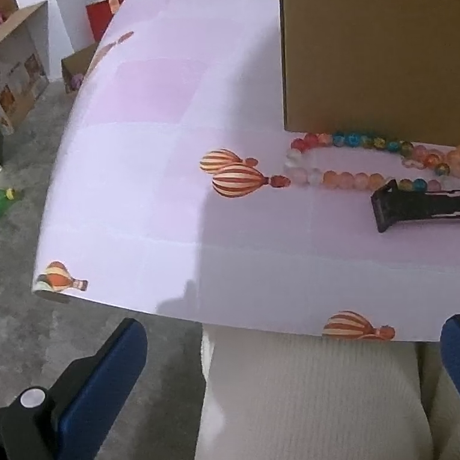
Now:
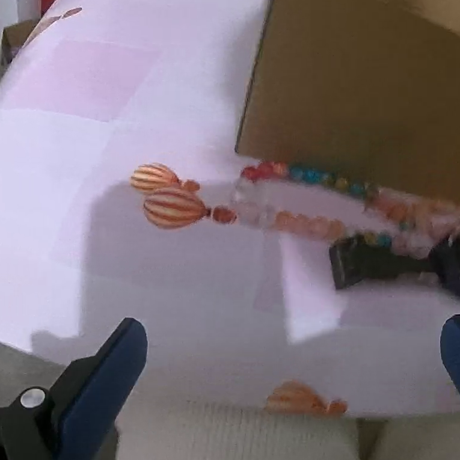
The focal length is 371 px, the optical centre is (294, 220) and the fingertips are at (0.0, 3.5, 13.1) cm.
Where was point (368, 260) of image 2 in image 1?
[402, 204]
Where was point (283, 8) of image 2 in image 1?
[294, 8]
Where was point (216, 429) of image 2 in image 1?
[283, 356]
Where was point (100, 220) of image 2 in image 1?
[179, 200]
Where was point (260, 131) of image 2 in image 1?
[301, 111]
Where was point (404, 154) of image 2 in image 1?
[428, 110]
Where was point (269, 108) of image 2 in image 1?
[304, 91]
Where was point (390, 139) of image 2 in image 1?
[411, 99]
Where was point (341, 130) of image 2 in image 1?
[367, 98]
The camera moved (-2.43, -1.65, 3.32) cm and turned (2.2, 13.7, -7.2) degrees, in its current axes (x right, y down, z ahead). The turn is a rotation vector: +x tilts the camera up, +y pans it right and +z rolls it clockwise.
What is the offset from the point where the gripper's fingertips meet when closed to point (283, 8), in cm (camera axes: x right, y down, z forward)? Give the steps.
Same point in image 1: (294, 8)
Lens distortion: too large to triangulate
Depth by eye: about 14.1 cm
Right of the camera: about -0.5 cm
Down from the camera: about -9.1 cm
From the fingertips = (right, down, depth) - fingertips = (-0.5, -9.1, 14.1) - (0.0, 3.5, 13.1) = (-0.5, -12.6, 1.0) cm
Would closing now pinch that exact spot? no
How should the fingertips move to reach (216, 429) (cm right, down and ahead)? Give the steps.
Same point in image 1: (283, 356)
Lens distortion: too large to triangulate
Depth by eye: about 13.9 cm
Right of the camera: about -3.4 cm
Down from the camera: about 9.0 cm
From the fingertips = (right, down, depth) - fingertips = (-3.4, 9.0, 13.9) - (0.0, 3.5, 13.1) = (-3.4, 5.5, 0.8) cm
Would closing now pinch that exact spot? no
